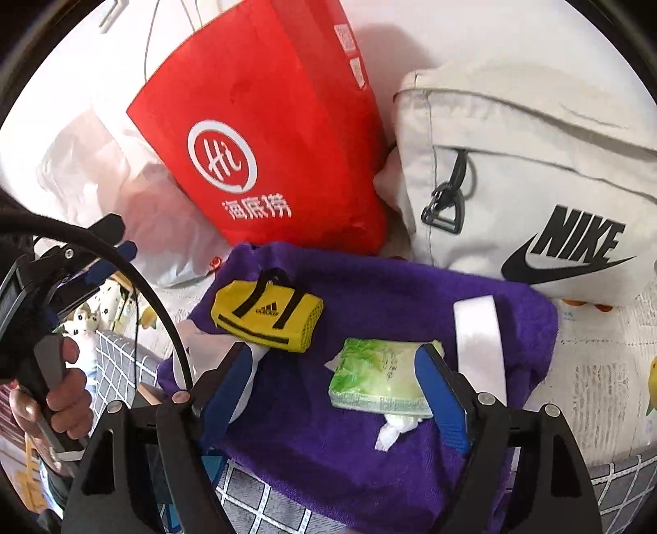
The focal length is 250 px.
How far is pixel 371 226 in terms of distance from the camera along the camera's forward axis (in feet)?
0.769

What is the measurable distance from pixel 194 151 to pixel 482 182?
0.833ft

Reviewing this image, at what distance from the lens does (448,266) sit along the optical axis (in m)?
0.202

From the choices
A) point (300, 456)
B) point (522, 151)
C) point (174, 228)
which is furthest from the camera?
point (174, 228)

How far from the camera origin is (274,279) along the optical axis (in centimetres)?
28.1

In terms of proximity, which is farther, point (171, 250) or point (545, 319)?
point (171, 250)

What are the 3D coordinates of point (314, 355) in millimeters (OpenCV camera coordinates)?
(-18, 67, 218)

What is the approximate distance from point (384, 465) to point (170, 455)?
16.0 cm

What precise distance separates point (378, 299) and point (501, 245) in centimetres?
12.0

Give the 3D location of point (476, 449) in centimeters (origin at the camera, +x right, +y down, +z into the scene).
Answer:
(3.9, 4.6, 4.9)

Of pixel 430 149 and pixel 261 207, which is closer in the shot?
pixel 430 149

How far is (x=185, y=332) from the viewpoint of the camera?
0.657ft

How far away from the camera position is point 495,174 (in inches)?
5.39

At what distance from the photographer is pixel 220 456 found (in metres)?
0.183

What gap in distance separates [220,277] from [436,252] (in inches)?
9.74

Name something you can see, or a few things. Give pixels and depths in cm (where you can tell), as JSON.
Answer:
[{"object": "clear plastic bag", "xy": [95, 164]}, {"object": "green tissue pack", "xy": [382, 378], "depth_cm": 15.0}, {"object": "beige Nike bag", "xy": [534, 185], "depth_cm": 12.4}, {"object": "white strap", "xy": [481, 345], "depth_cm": 13.5}, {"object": "purple towel", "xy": [370, 296], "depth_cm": 23.7}, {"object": "grid-patterned cover", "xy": [263, 509]}]

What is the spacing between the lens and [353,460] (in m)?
0.156

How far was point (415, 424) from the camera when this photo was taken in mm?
148
